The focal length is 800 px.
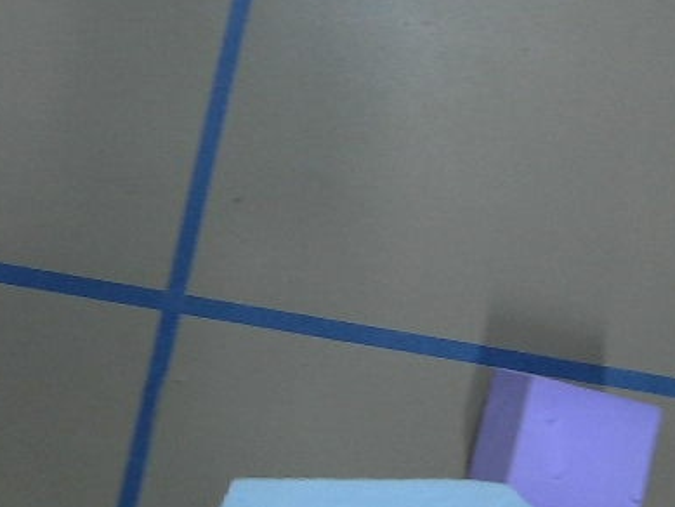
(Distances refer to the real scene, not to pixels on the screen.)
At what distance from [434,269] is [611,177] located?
0.109 metres

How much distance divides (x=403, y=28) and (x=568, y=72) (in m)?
0.092

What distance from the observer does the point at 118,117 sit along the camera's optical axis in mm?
410

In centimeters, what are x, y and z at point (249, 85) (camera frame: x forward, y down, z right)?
(41.8, -8.8, -4.7)

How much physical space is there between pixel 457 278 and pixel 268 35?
162mm

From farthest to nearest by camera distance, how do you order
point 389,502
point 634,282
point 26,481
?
1. point 634,282
2. point 26,481
3. point 389,502

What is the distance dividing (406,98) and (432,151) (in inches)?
1.26

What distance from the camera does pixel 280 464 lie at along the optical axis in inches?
15.85

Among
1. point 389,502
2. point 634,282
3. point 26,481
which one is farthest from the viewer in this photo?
point 634,282

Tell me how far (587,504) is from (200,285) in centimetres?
20.8

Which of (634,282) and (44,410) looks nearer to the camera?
(44,410)

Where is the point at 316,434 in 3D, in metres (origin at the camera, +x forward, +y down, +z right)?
(0.405, 0.091, -0.011)

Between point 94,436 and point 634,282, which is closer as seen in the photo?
point 94,436

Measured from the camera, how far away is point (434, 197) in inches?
16.63

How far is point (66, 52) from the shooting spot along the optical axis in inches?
16.16

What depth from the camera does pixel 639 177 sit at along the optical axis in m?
0.434

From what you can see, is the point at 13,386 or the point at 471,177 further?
the point at 471,177

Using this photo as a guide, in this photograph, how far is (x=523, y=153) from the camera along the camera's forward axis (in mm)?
429

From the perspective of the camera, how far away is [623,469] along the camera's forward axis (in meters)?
0.358

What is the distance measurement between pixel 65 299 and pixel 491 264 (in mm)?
220

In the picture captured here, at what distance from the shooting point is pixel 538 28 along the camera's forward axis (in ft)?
1.431

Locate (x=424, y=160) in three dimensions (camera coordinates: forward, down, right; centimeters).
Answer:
(42.4, -4.9, 4.6)

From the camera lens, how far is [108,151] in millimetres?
408
